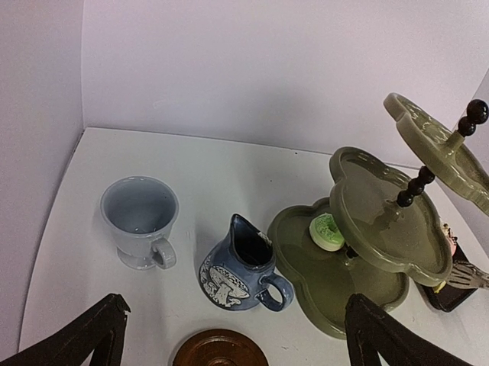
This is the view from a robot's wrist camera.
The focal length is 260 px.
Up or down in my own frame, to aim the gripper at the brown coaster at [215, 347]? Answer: Move down.
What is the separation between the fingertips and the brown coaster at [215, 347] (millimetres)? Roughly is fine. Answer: 211 mm in a straight line.
